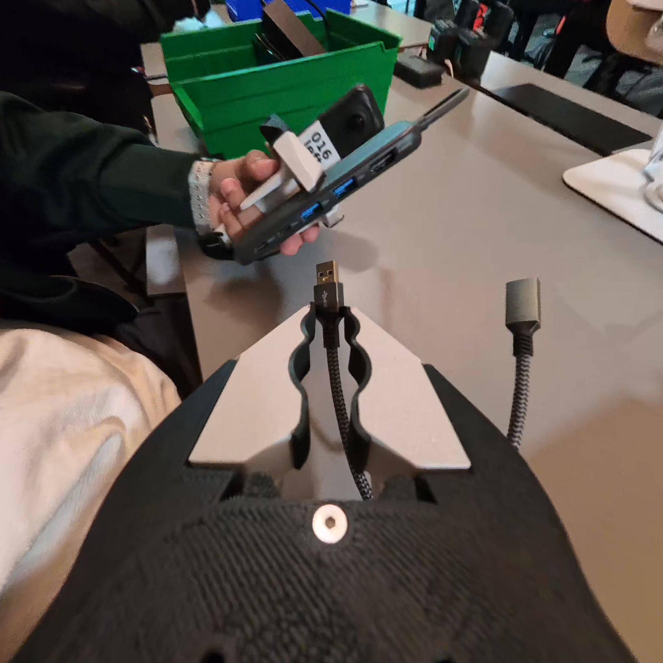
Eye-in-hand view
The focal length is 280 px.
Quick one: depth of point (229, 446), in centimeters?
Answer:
6.7 centimeters
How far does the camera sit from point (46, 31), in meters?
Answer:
0.642 meters
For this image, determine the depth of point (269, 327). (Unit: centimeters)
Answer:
25.2 centimeters
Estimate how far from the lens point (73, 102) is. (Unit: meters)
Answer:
0.724 meters
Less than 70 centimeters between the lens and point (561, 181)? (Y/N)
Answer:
Y
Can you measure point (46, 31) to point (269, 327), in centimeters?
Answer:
99.5 centimeters
